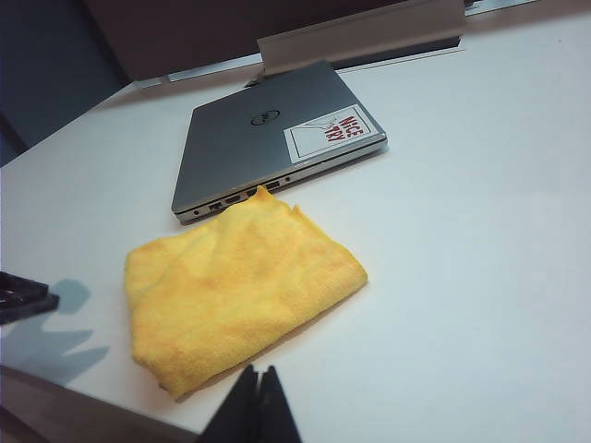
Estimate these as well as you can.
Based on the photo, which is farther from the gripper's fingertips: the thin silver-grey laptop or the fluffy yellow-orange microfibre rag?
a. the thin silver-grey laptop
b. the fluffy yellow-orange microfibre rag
a.
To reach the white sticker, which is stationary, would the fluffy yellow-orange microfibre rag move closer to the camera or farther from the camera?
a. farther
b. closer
a.
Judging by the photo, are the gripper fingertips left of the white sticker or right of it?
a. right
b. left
b.
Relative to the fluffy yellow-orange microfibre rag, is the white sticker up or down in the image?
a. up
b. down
a.
